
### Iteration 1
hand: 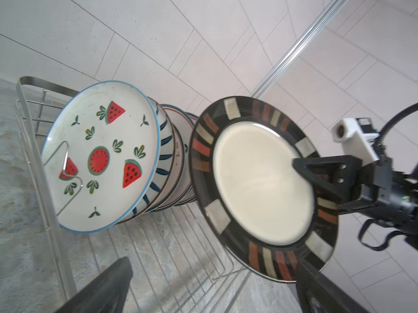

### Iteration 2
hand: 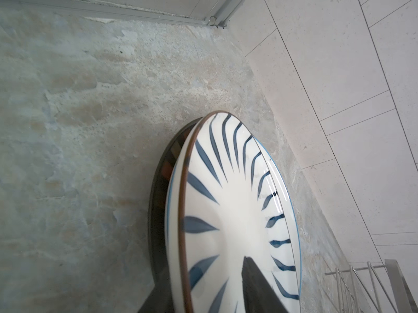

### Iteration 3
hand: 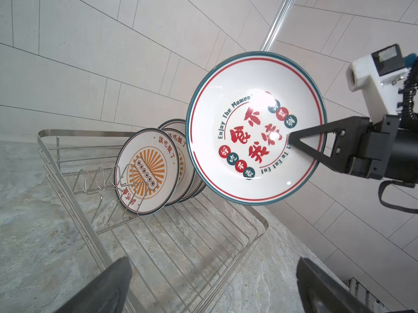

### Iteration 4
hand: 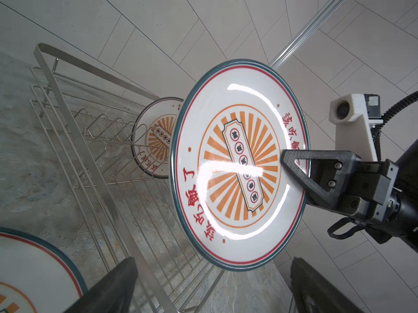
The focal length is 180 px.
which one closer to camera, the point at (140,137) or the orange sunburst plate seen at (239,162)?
Closer: the orange sunburst plate seen at (239,162)
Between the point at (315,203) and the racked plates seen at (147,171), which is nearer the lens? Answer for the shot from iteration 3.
Looks like the racked plates seen at (147,171).
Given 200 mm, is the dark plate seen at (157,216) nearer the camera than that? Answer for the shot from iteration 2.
Yes
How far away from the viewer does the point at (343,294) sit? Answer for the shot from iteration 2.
375 mm from the camera.
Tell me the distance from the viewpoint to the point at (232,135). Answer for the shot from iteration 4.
165 mm, roughly.
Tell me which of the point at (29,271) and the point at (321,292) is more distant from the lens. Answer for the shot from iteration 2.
Farther: the point at (321,292)
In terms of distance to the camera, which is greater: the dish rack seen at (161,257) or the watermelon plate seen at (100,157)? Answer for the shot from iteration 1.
That would be the dish rack.
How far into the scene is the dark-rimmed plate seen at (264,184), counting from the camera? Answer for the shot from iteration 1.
I'd estimate 229 mm.
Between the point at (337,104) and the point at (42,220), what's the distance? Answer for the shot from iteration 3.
Somewhere around 860 mm.
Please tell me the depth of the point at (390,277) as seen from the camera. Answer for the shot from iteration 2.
Close to 252 mm.
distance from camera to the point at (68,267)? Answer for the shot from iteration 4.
The point at (68,267) sits about 183 mm away.
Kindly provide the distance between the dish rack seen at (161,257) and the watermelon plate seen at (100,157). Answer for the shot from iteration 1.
About 207 mm.
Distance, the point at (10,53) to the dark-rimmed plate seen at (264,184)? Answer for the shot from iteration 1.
Somewhere around 541 mm.
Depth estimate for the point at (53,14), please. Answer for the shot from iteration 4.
Close to 380 mm.
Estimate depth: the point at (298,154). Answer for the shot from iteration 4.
203 mm.
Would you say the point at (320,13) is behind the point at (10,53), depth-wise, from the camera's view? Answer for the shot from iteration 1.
Yes
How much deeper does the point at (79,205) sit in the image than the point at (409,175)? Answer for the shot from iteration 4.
Roughly 60 mm.
